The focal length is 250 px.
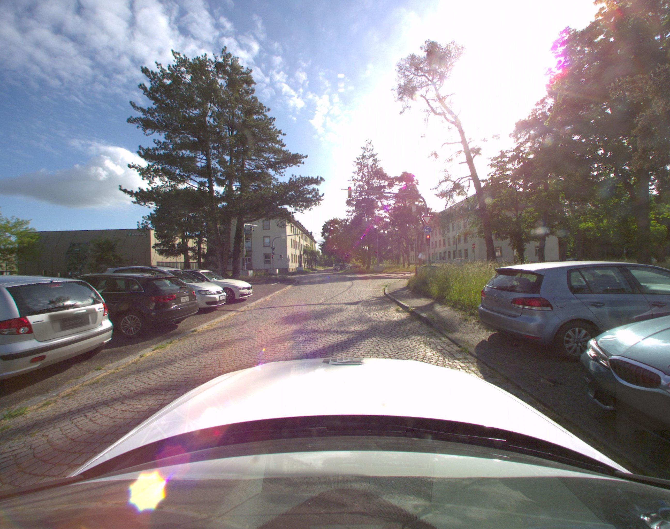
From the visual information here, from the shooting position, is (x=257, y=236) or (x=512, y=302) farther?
(x=257, y=236)

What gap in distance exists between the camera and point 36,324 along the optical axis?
131 inches

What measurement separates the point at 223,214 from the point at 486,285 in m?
18.9

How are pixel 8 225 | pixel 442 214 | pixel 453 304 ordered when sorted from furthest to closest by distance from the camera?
pixel 8 225
pixel 442 214
pixel 453 304

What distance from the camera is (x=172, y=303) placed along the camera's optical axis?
593cm

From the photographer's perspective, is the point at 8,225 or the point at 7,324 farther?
the point at 8,225

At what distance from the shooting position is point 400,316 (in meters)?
7.36

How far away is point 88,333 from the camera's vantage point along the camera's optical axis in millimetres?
3956

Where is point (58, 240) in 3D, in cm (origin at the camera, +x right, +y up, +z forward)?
(-5838, 469, 5212)

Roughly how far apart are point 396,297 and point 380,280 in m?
12.3

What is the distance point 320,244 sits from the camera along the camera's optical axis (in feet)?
198

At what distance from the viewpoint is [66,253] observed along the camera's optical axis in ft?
171

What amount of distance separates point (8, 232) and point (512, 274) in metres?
50.0

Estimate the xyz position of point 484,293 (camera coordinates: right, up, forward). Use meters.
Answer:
(2.86, -0.60, 4.94)

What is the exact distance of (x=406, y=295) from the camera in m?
11.2

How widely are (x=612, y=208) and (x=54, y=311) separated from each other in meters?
26.6

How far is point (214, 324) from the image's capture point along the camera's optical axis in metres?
7.31

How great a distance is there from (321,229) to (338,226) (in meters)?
4.28

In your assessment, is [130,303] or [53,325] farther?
[130,303]

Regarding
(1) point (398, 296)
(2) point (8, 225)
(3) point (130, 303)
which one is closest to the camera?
(3) point (130, 303)

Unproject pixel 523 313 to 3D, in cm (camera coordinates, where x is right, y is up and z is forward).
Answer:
(291, -78, 397)

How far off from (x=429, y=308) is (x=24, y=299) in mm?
8433

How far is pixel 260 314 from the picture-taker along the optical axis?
818 cm
